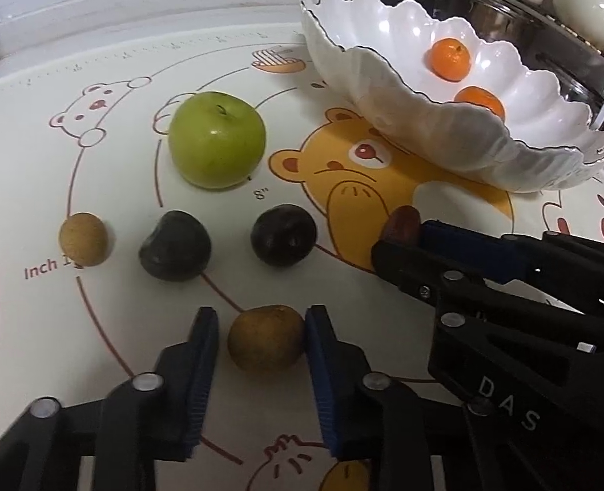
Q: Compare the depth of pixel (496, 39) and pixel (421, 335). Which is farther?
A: Pixel (496, 39).
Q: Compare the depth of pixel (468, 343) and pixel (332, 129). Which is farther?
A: Pixel (332, 129).
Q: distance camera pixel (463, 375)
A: 73 mm.
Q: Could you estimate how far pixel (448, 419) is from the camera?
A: 71 mm.
